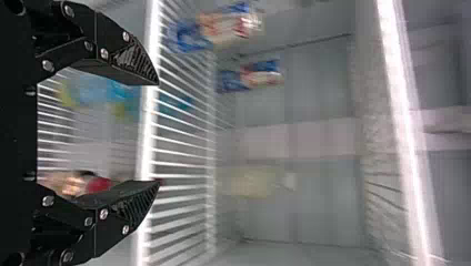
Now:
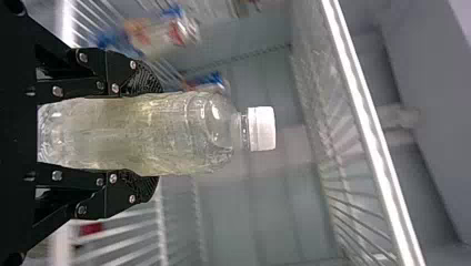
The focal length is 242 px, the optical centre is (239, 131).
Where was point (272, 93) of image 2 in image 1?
[325, 83]
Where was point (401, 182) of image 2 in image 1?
[451, 189]
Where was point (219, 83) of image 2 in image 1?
[274, 71]
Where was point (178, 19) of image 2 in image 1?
[243, 14]
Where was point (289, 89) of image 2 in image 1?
[343, 80]
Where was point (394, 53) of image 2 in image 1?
out of view
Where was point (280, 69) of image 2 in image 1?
[337, 58]
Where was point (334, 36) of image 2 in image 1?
[383, 41]
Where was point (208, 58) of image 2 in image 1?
[266, 43]
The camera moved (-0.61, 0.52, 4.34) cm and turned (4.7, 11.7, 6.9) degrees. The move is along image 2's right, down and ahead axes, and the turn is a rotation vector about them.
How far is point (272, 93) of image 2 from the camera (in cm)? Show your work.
Same point in image 1: (325, 83)
Lens distortion: small
Corrected for the turn = (325, 83) rotated by (-4.7, -11.7, -6.9) degrees = (267, 99)
Disparity in y = 99 − 93 = 6 px, too small to triangulate
Depth by eye ≈ 57.5 cm
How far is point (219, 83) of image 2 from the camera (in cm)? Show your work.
Same point in image 1: (274, 71)
Lens distortion: small
Corrected for the turn = (274, 71) rotated by (-4.7, -11.7, -6.9) degrees = (218, 91)
Disparity in y = 91 − 83 = 8 px, too small to triangulate
Depth by eye ≈ 41.4 cm
